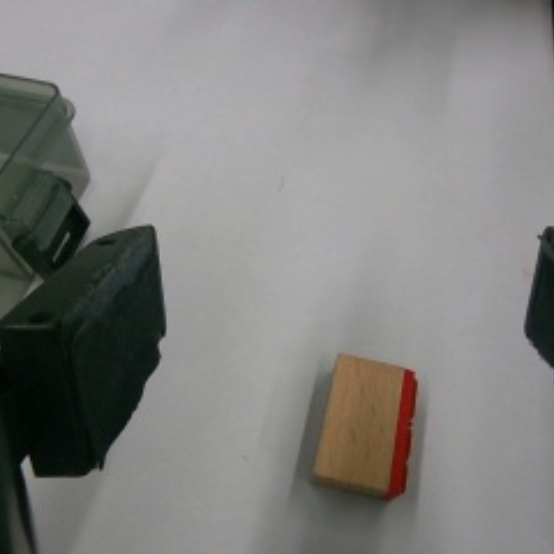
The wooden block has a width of 2.3cm.
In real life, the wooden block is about 3.5cm long.
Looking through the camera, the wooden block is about 13.5cm away.
